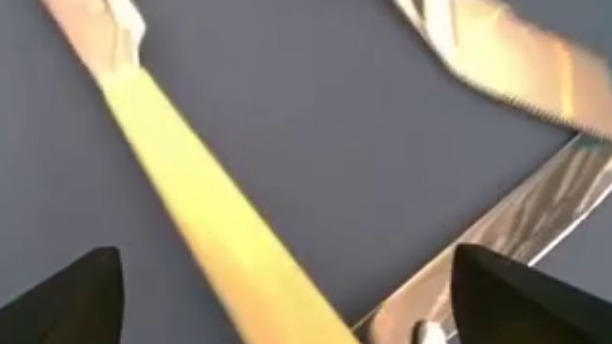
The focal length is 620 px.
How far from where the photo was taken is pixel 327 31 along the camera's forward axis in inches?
5.60

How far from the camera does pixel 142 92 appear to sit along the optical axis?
12.4cm

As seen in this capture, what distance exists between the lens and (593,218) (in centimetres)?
15.1

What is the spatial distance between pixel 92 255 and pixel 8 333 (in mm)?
28

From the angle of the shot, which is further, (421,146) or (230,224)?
(421,146)

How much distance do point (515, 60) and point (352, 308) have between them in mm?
69

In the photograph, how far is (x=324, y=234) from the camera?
0.136 meters

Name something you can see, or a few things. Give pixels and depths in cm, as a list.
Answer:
- pale yellow handle [241,287]: 11.8 cm
- teal-patterned knife [452,12]: 14.9 cm

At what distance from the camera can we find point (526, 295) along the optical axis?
0.282 ft

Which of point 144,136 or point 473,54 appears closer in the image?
point 144,136

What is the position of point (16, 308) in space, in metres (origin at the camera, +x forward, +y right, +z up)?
(0.076, -0.038, -0.018)

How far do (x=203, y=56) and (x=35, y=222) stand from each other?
0.051m

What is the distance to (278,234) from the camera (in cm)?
13.4

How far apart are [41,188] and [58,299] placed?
0.051 meters

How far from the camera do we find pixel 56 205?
0.404 feet

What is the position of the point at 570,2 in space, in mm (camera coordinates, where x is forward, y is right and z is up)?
(157, 62, 40)

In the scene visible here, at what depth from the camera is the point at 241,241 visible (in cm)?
12.0
